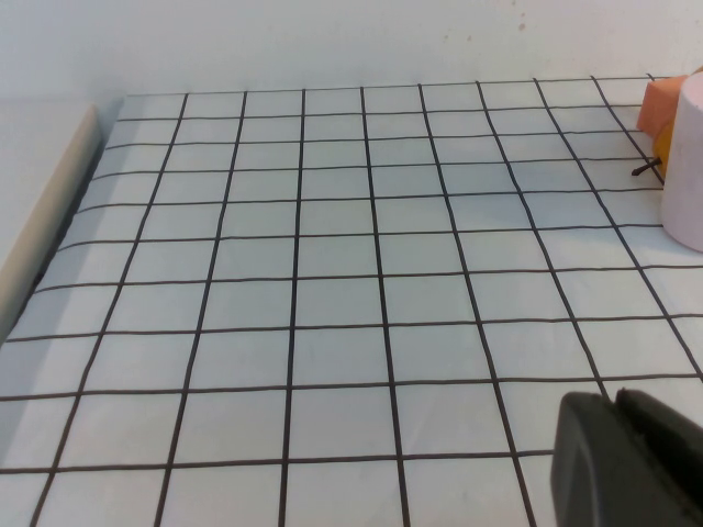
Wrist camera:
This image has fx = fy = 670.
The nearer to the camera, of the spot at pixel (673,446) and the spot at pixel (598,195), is the spot at pixel (673,446).
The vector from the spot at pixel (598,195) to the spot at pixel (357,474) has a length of 27.1 centimeters.
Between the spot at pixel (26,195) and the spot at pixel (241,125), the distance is 17.2 centimeters.
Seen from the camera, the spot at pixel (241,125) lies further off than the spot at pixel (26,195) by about 9.9 centimeters.
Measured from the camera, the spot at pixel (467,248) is 41.3 centimeters away.
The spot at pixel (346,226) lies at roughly 43.1 centimeters from the camera.
